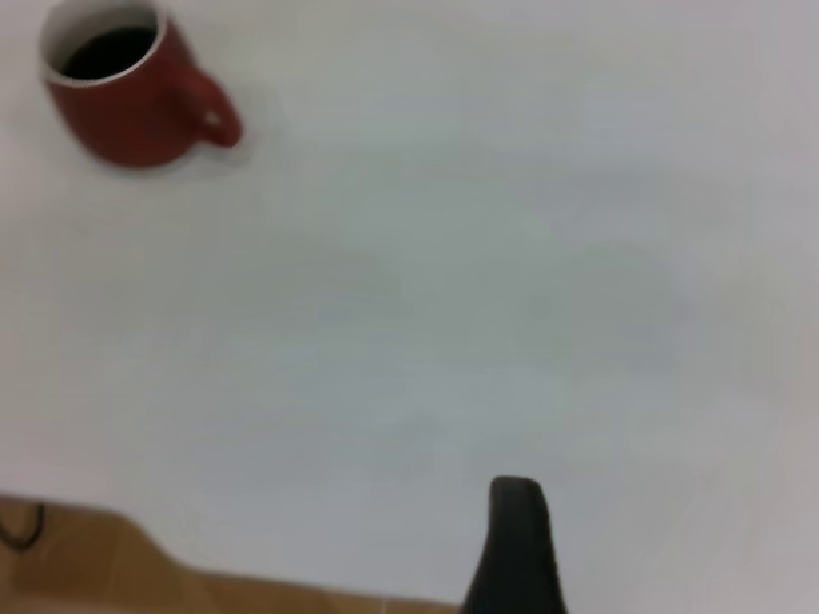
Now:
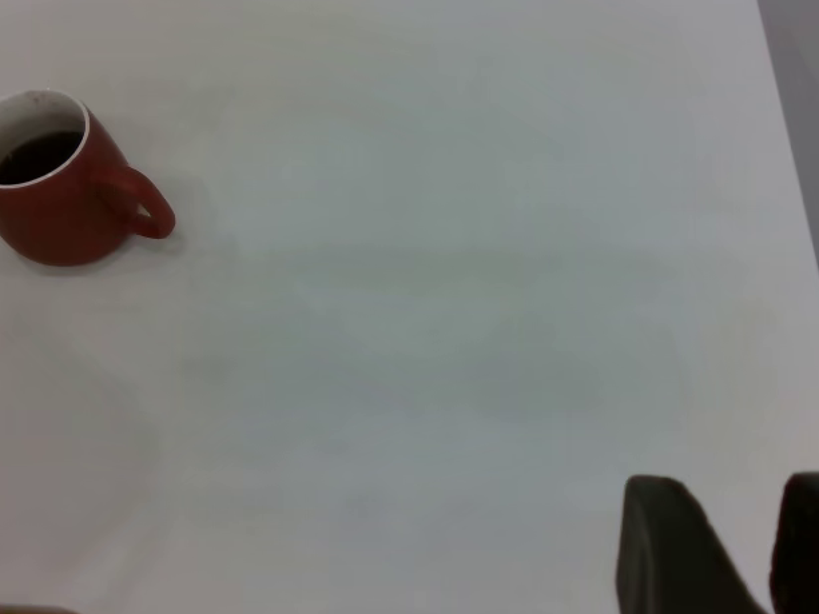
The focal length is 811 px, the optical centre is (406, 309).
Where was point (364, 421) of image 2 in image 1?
[419, 351]
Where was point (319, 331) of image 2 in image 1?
[382, 256]
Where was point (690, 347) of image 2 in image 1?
[765, 306]
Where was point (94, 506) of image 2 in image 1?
[151, 409]
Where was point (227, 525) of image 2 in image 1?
[278, 440]
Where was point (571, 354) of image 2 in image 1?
[638, 302]
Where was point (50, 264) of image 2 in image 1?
[118, 164]
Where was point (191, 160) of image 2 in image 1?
[264, 66]
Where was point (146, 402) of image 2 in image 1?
[206, 311]
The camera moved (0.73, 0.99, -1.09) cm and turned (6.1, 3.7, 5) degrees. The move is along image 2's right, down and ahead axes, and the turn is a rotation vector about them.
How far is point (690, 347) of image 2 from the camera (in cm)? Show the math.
Same point in image 1: (765, 306)
Lens distortion: small
Without the rotation = (765, 306) rotated by (-6.1, -3.7, -5) degrees = (707, 363)
Parallax in x = 707 - 690 = 17 px
Pixels from centre = 707 - 406 = 301 px
Depth = (focal length · move right - pixels from centre · move ahead) / parallax = (811 · 0.73 - 301 · (-1.09)) / 17 = (592.03 - (-328.09)) / 17 = 920.12 / 17 = 54.1 cm
